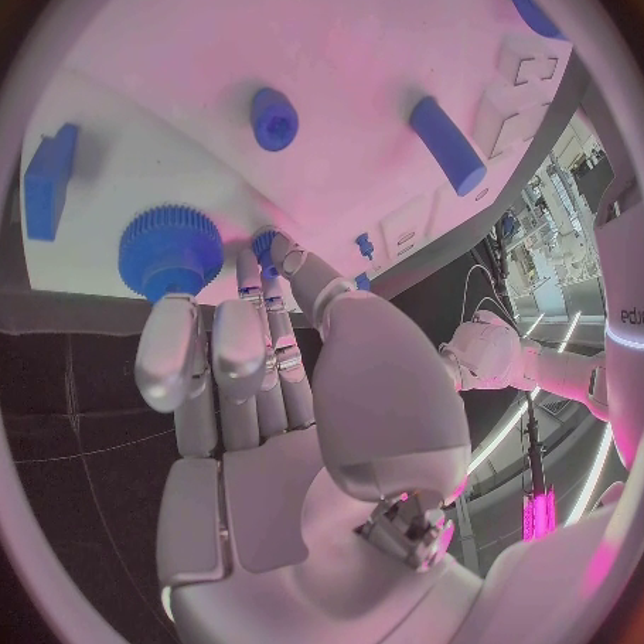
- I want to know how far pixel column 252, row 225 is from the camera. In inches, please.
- 4.2 in
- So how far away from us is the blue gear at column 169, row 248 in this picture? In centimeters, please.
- 7.2 cm
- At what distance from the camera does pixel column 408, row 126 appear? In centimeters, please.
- 6.7 cm
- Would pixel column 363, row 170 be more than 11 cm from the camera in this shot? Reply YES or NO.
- NO
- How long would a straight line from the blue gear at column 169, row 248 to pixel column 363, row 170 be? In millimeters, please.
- 102 mm
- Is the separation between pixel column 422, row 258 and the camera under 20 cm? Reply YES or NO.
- NO
